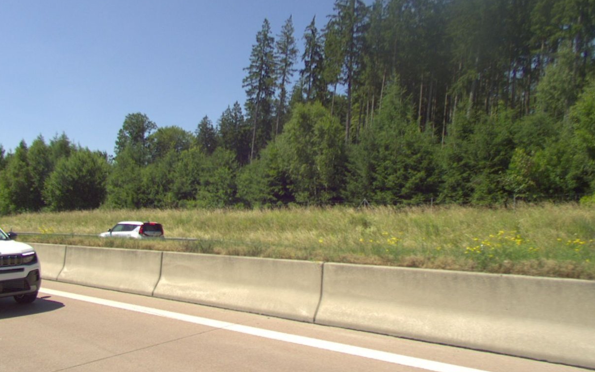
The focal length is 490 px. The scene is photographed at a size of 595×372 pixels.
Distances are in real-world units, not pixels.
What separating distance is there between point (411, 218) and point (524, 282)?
2771 centimetres

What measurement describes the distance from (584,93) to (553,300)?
46044 mm

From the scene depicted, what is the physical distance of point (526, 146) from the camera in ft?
126

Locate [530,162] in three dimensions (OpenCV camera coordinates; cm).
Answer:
(1544, -150, 3539)

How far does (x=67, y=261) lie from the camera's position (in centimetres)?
1069

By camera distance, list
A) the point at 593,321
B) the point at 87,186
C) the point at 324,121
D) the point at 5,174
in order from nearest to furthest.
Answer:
the point at 593,321 → the point at 324,121 → the point at 87,186 → the point at 5,174

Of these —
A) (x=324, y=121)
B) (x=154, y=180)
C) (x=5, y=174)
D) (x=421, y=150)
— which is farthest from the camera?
(x=5, y=174)

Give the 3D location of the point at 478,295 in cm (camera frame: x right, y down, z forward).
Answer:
(202, 121, 579)

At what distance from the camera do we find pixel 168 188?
56.6 m

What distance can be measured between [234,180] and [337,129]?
12.5 meters

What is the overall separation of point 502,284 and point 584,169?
121ft

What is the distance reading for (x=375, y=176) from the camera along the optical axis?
41.7 meters

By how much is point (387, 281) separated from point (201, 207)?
47.2 m

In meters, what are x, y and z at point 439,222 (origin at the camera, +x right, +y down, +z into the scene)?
(8.50, 2.20, 31.08)

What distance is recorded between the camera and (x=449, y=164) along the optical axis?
39793 millimetres

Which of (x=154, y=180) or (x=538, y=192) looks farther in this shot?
(x=154, y=180)

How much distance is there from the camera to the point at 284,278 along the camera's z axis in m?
7.26

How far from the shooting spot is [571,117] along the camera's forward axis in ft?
138

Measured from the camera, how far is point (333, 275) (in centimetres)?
682

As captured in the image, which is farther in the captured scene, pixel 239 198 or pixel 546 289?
pixel 239 198

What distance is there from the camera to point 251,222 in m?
38.7

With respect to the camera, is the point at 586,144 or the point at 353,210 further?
the point at 353,210

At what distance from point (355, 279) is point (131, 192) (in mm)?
57689
